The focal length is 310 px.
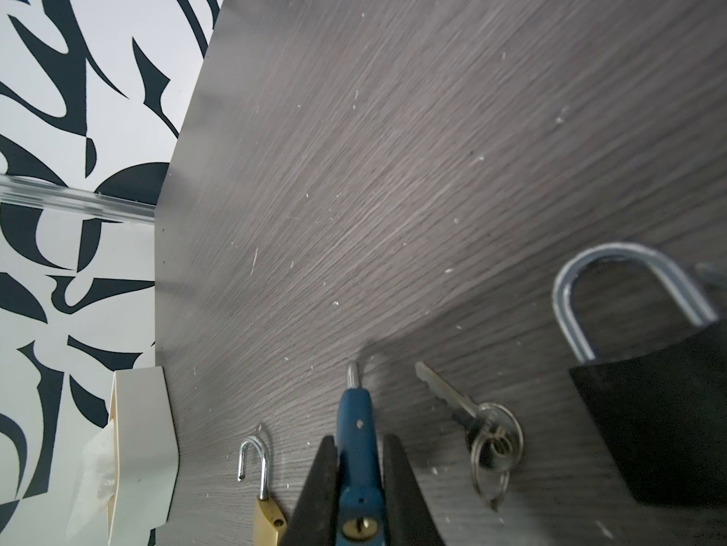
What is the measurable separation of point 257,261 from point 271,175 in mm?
63

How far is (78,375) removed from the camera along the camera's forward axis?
519 mm

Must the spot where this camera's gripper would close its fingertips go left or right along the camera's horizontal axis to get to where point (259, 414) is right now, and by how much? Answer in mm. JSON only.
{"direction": "left", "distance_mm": 73}

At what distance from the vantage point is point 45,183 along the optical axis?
575 mm

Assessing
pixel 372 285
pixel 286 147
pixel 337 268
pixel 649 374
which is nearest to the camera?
pixel 649 374

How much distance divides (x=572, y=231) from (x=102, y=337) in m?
0.731

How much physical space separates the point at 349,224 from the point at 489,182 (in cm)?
7.4

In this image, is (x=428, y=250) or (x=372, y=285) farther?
(x=372, y=285)

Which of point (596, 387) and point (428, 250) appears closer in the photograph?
point (596, 387)

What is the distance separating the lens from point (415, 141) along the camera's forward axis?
130 mm

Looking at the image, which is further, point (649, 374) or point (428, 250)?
point (428, 250)

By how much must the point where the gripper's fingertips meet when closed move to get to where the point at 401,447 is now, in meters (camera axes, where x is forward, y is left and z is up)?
(-0.010, -0.012, 0.007)

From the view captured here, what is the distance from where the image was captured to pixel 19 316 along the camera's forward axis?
0.501 m

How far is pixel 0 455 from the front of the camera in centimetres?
43.0

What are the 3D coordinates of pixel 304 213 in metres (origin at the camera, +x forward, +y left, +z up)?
(0.193, 0.038, 0.035)

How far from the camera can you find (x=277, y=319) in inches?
8.24

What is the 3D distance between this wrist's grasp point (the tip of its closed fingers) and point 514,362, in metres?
0.054

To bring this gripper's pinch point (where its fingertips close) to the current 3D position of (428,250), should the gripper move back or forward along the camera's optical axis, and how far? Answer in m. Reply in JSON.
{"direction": "forward", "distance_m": 0.027}

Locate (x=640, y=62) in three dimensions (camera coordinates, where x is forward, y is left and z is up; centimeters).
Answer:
(7.8, -6.9, 4.9)

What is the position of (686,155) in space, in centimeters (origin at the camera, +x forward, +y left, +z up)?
(7.0, -7.3, 2.5)

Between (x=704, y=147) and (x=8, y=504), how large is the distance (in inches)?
29.41

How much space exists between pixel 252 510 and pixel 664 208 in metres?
0.271

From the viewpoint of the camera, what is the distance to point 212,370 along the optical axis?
0.994 ft

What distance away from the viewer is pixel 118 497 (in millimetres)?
336

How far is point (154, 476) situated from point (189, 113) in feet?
1.509

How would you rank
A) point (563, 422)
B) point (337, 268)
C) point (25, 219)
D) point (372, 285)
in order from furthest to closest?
point (25, 219) > point (337, 268) > point (372, 285) > point (563, 422)

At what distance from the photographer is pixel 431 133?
0.406 ft
